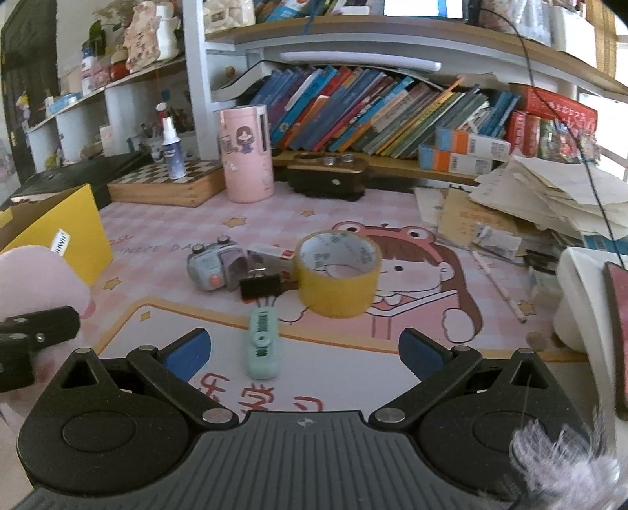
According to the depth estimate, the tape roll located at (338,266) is 326 mm from the camera.
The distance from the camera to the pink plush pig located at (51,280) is 119 mm.
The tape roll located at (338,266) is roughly 71 mm across.
